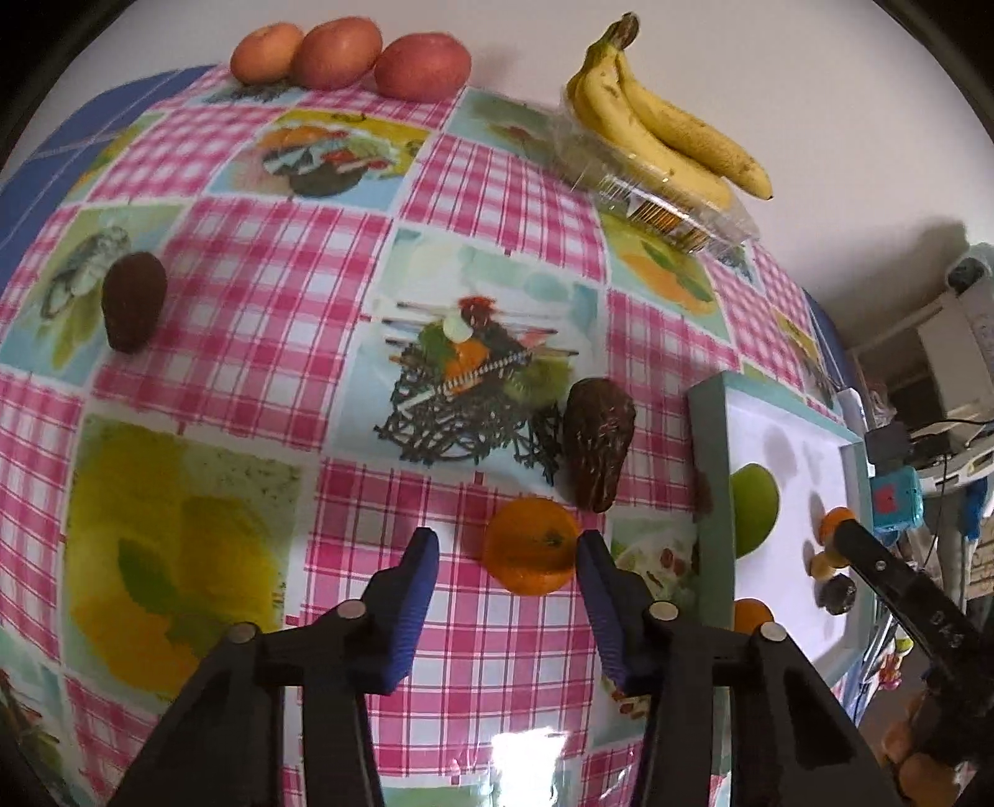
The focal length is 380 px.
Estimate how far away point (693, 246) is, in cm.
26.2
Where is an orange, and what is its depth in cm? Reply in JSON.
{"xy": [532, 547], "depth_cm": 12.1}
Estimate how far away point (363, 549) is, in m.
0.126
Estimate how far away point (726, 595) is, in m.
0.149
